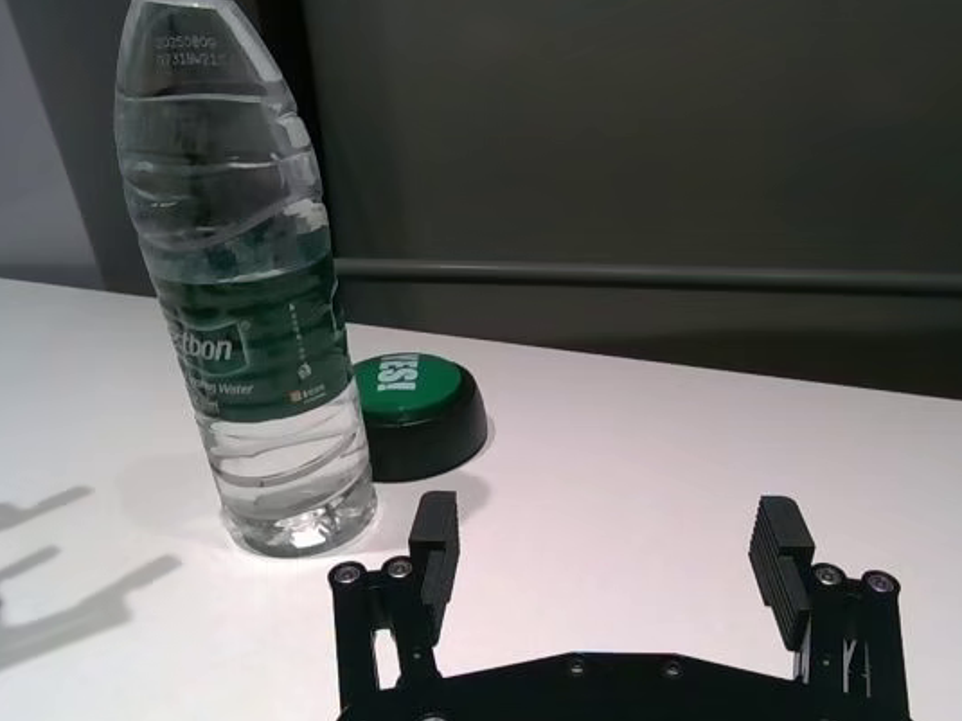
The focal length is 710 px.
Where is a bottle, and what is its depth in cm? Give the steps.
Position in the image: (218, 159)
Opposite edges: (154, 288), (329, 244)
Size in the image = sqrt((329 - 154)^2 + (288 - 244)^2) = 180 px
Physical size ≈ 6.0 cm
Depth = focal length * physical size / size in the image = 710 * 6.0 / 180 = 23.7 cm
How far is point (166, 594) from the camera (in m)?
0.278
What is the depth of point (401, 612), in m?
0.139
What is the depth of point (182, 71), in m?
0.208
